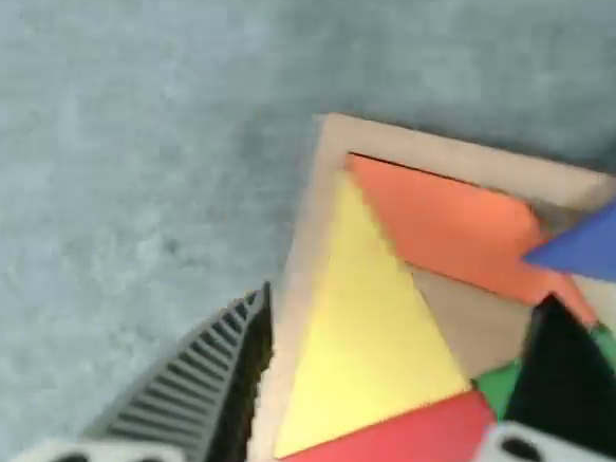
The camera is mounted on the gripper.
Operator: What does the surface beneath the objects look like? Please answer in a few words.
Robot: A mottled grey surface
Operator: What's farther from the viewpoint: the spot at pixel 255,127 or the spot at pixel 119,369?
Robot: the spot at pixel 119,369
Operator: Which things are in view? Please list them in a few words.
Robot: Tan tray, colourful flat puzzle pieces, gripper fingers
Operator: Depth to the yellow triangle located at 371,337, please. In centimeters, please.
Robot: 15.0 centimeters
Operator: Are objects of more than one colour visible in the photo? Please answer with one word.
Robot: Yes
